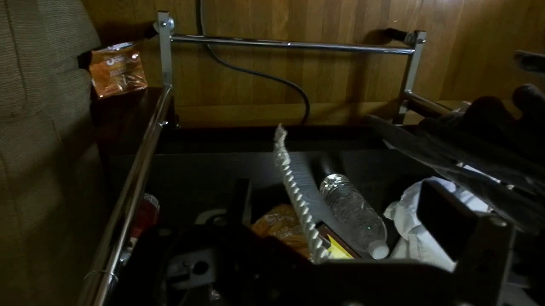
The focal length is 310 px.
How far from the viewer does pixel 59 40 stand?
2.053ft

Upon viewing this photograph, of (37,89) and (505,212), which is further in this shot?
(37,89)

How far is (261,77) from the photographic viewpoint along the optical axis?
0.945 metres

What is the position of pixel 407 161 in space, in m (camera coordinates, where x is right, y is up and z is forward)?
(0.275, -0.015, 0.644)

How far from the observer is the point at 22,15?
0.433 m

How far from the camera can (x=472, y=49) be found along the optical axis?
3.415 ft

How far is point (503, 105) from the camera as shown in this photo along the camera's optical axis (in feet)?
1.748

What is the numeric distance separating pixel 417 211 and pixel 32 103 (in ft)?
1.844

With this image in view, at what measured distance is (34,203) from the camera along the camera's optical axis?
1.745ft

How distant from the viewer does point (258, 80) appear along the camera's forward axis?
94.5 cm

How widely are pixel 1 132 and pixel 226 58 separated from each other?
1.845 feet

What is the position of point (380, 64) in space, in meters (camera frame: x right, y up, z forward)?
(0.340, 0.288, 0.999)

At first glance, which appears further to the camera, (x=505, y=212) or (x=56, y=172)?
(x=56, y=172)

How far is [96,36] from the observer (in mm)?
786

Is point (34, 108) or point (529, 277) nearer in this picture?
point (529, 277)

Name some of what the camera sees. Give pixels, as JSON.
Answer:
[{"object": "rope", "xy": [299, 201]}]

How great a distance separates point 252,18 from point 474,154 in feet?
2.137

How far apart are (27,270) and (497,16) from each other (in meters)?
1.401
